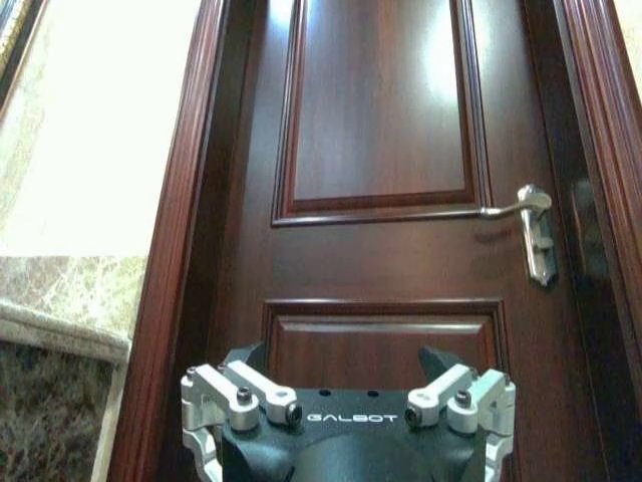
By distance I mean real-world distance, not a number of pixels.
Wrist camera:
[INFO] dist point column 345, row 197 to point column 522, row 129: 37.4 centimeters.
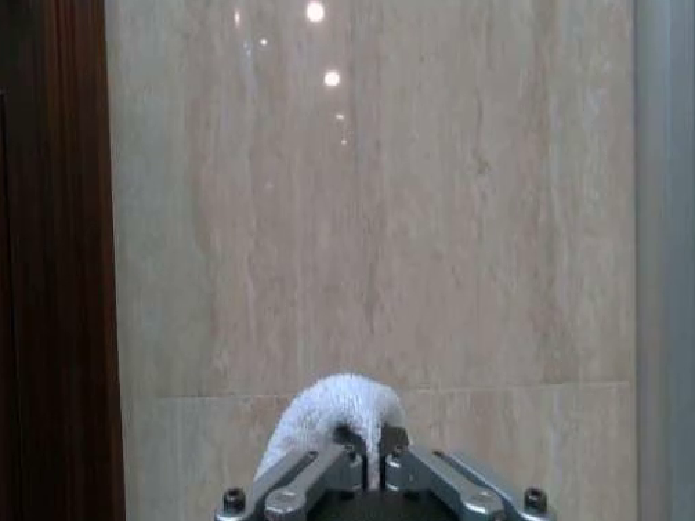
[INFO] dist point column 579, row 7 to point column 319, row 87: 22.9 centimeters.
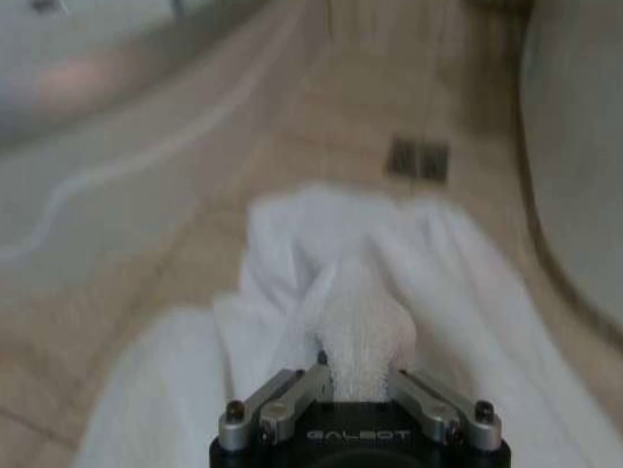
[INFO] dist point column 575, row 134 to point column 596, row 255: 10.9 centimeters.
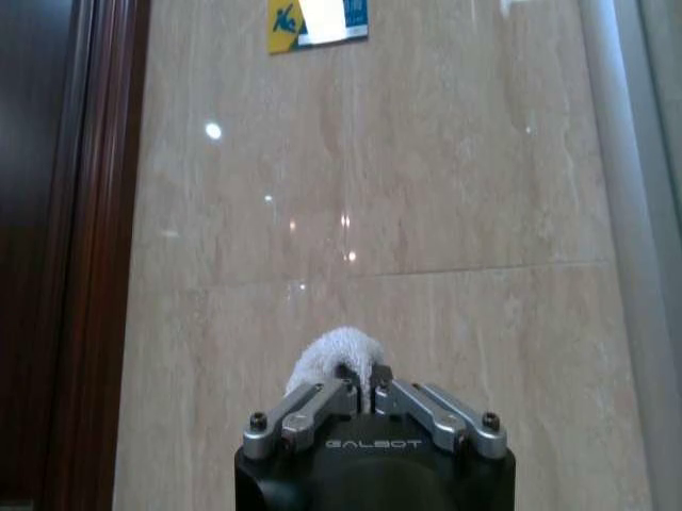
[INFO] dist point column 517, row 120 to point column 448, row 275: 13.2 centimeters.
